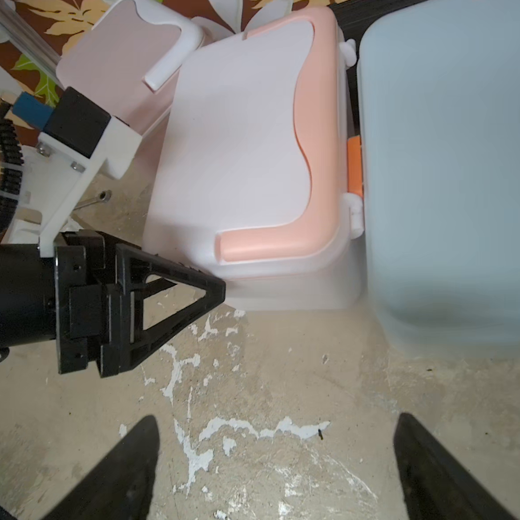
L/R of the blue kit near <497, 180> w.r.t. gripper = Right
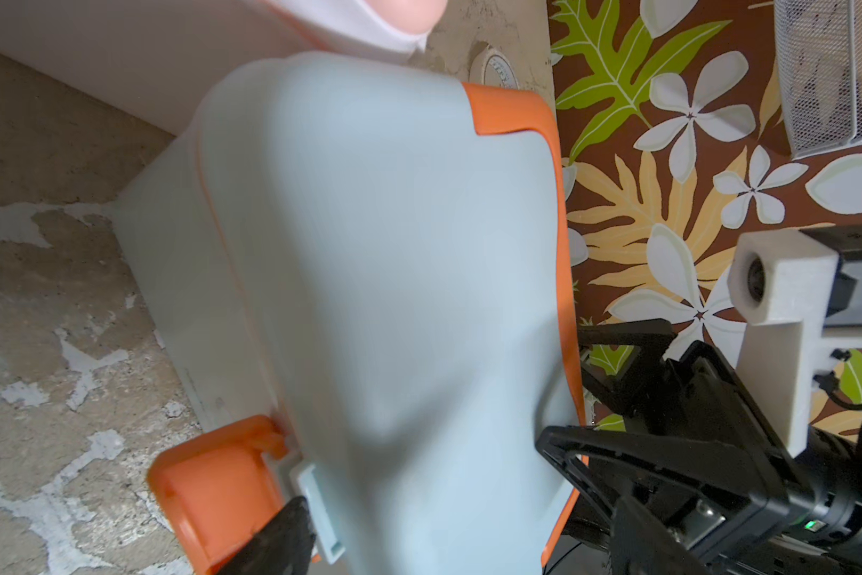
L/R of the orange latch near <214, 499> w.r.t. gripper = Left
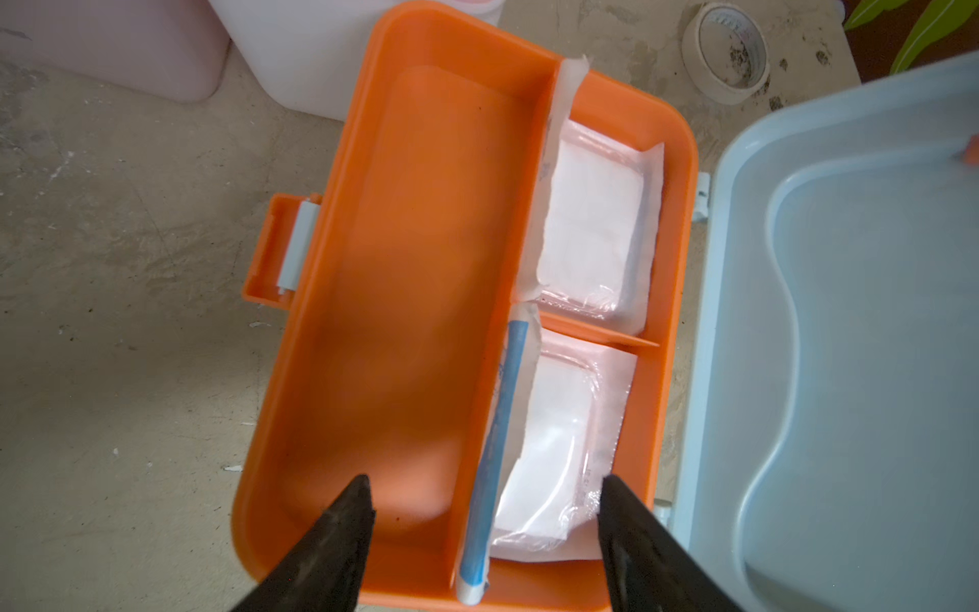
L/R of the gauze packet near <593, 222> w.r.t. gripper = Right
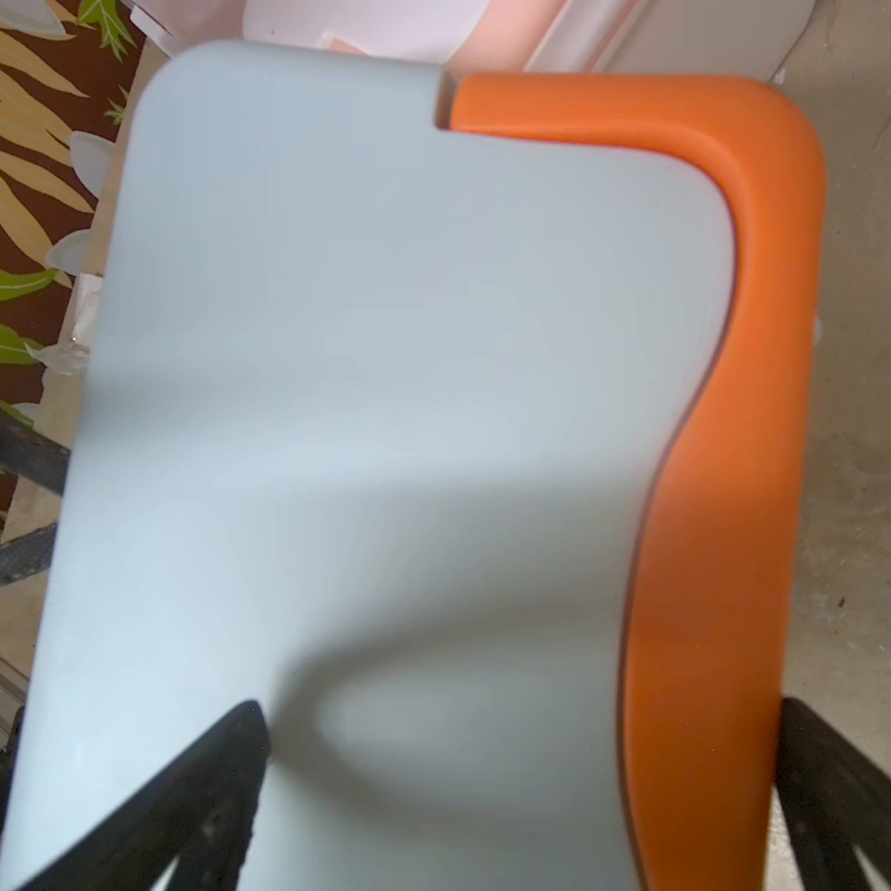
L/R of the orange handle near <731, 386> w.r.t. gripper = Right
